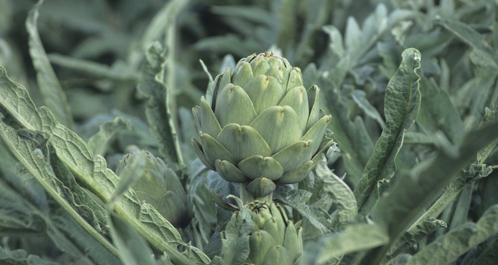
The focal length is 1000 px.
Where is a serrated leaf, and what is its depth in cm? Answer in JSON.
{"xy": [392, 129], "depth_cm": 75.0}
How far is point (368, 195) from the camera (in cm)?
76.0
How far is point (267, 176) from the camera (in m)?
0.72
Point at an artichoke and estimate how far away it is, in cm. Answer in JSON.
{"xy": [261, 124], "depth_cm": 70.9}
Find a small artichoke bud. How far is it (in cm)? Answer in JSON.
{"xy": [158, 187], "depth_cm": 76.7}
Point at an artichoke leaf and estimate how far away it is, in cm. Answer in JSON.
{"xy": [242, 142], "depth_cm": 71.2}
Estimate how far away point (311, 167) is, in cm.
72.8
